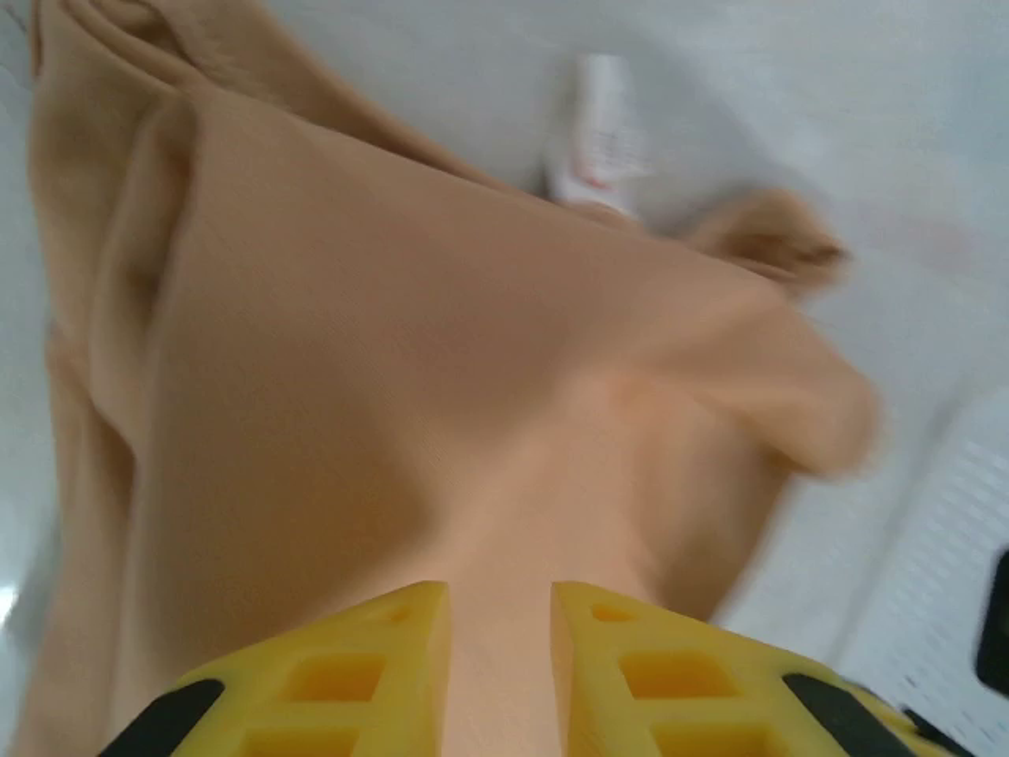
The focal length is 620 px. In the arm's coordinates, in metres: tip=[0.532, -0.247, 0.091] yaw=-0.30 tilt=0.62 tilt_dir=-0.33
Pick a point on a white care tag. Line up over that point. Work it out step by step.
White care tag: pixel (598, 142)
Going straight down, the gripper lands at: (383, 487)
Gap right in the image ≈ 0.068 m
Gap up in the image ≈ 0.057 m
Image right, in the arm's axes = (cos(yaw), sin(yaw)) = (cos(-0.30), sin(-0.30)) = (0.955, -0.296)
Image up, in the arm's axes = (-sin(yaw), cos(yaw)) = (0.296, 0.955)
Move = gap right * image right + gap up * image up = 0.068 * (0.955, -0.296) + 0.057 * (0.296, 0.955) = (0.082, 0.034) m
Target = tip + move = (0.532, -0.247) + (0.082, 0.034) = (0.614, -0.213) m
Distance to move = sqrt(0.082^2 + 0.034^2) = 0.089 m
Lined up before the move (within 0.02 m)? 0.089 >= 0.02, so no
